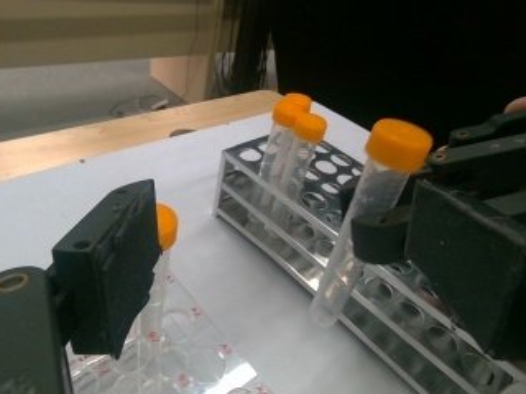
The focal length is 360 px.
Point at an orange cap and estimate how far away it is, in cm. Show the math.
Position in the image: (400, 143)
Endpoints: (371, 134), (426, 156)
Apparent size = √((426 - 371)² + (156 - 134)²) = 59 px
Real size ≈ 2.0 cm
Distance = focal length × real size / apparent size = 360 × 2.0 / 59 = 12.2 cm
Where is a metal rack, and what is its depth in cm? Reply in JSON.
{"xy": [398, 317], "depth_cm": 22.6}
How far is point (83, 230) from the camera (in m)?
0.074
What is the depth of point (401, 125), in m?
0.129
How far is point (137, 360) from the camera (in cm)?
15.6
